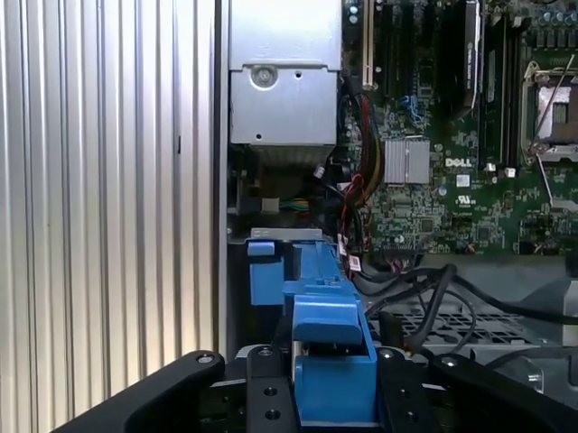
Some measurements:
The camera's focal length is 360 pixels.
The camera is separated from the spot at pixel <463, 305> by 36.9 cm.
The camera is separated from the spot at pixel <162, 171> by 38.0 cm.
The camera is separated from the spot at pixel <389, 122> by 35.2 cm.
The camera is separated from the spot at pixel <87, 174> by 37.7 cm.
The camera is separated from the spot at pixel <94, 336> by 38.1 cm.
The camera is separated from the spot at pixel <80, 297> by 38.0 cm.
